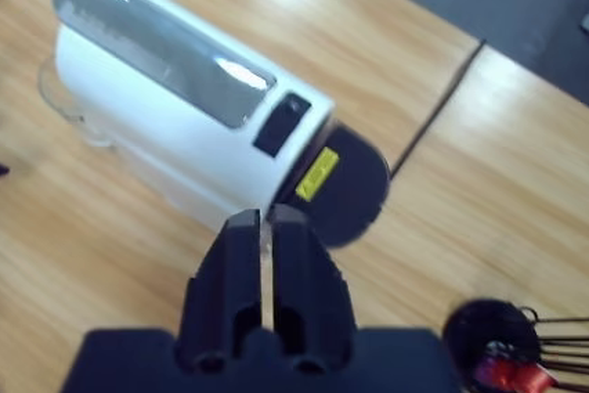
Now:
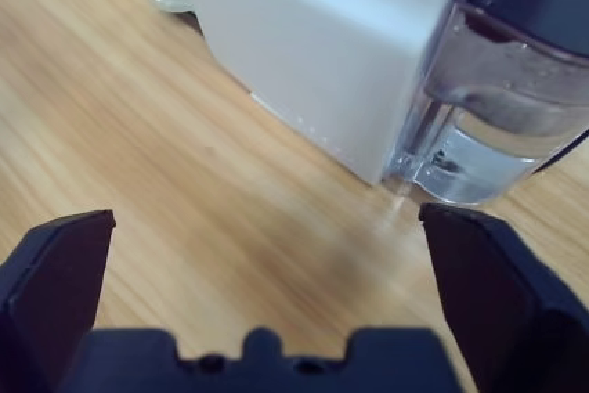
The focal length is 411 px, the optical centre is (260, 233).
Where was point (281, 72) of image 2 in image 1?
[186, 202]
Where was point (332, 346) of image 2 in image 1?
hidden
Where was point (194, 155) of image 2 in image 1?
[129, 246]
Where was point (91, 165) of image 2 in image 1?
[52, 260]
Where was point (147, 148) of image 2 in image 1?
[93, 244]
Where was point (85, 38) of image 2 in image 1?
[26, 158]
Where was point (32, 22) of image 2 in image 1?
out of view
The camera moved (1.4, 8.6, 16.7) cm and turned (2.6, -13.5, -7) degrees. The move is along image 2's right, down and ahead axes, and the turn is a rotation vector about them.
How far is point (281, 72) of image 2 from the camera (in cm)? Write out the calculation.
In image 1: (186, 202)
Lens distortion: small
With the camera's turn undone = (186, 202) rotated by (-2.6, 13.5, 7) degrees = (287, 218)
Disparity in y = 218 - 72 = 146 px
Pixels from centre = 218 - 233 = -15 px
Depth = (focal length × move down - pixels from centre × move ahead) / disparity = (411 × 8.6 - (-15) × 16.7) / 146 = (3534.6 - (-250.5)) / 146 = 3785.1 / 146 = 25.9 cm
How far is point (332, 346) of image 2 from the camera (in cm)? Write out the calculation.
In image 1: hidden, so can't triangulate
Estimated depth ≈ 26.9 cm
